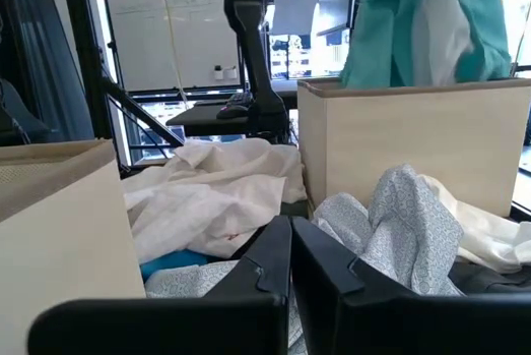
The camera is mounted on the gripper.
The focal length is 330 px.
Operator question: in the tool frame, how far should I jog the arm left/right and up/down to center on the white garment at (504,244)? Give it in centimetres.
Go 28 cm right and 16 cm down.
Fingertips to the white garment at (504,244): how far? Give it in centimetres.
41 cm from the fingertips.
